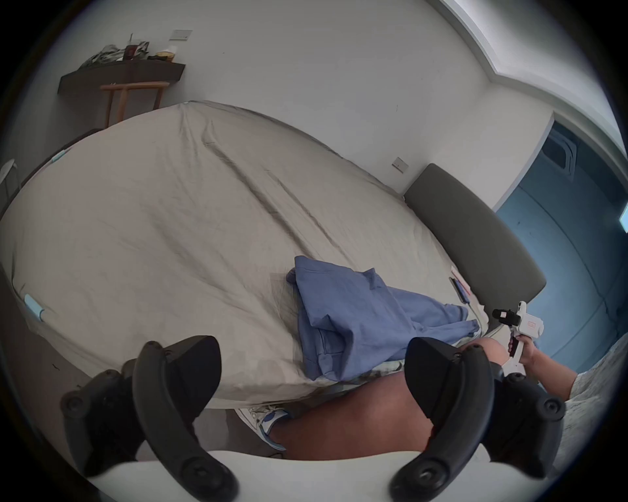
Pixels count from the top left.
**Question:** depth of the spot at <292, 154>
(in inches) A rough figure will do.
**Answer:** 29 inches

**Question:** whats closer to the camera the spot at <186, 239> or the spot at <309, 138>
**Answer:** the spot at <186, 239>

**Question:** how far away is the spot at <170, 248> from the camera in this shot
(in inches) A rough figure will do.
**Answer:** 8 inches

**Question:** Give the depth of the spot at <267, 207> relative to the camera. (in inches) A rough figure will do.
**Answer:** 14 inches

